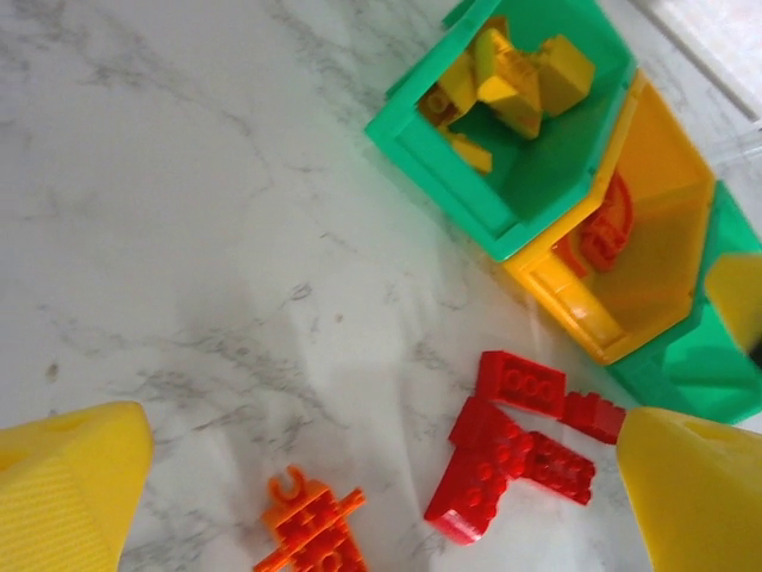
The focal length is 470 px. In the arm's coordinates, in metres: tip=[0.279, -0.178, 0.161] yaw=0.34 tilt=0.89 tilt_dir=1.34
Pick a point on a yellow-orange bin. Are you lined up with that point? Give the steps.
Yellow-orange bin: at (667, 238)
Where the gripper would land, going straight down: (207, 397)
Error right in the image: about 0.323 m
Error up in the image: about 0.117 m
Image right, in the arm's axes = (cos(yaw), sin(yaw)) = (cos(0.34), sin(0.34)) = (0.943, 0.333)
Image up, in the arm's axes = (-sin(yaw), cos(yaw)) = (-0.333, 0.943)
Move = error right * image right + error up * image up = 0.323 * (0.943, 0.333) + 0.117 * (-0.333, 0.943) = (0.266, 0.218) m
Target = tip + move = (0.279, -0.178) + (0.266, 0.218) = (0.545, 0.040) m
Distance to move = sqrt(0.266^2 + 0.218^2) = 0.344 m
Lined up (within 0.02 m)? 0.344 >= 0.02, so no
